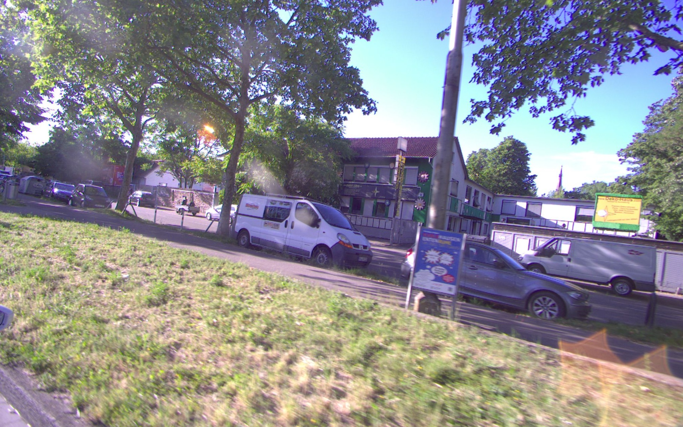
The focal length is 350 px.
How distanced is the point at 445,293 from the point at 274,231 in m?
7.35

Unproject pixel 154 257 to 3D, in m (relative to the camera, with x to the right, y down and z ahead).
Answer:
(-3.88, 0.69, 7.22)

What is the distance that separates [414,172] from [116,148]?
1618 inches

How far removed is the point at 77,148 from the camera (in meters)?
47.3

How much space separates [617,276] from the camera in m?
13.6

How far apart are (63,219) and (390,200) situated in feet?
73.2

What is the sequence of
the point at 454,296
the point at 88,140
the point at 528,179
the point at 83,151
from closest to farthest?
the point at 454,296
the point at 88,140
the point at 83,151
the point at 528,179

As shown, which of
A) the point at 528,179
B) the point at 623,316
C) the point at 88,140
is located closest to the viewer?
the point at 623,316

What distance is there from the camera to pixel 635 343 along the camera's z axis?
5.69 m

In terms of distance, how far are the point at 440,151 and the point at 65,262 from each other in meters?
6.43

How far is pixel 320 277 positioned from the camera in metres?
7.95

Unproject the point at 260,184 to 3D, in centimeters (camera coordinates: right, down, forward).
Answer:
(-724, -326, 3067)

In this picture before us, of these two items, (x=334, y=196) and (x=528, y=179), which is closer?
(x=334, y=196)

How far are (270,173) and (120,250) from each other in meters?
18.8

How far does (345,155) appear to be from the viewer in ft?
99.2

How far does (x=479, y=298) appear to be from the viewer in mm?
7748

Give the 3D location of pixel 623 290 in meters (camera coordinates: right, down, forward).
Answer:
(10.74, 2.49, 13.47)

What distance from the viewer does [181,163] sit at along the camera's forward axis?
37.8 metres

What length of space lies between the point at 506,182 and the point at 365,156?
37.7 m

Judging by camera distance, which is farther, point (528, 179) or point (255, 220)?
point (528, 179)

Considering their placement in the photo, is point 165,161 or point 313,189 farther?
point 165,161

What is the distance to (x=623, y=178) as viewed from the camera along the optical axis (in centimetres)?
3194

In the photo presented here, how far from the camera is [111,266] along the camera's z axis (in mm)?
6236
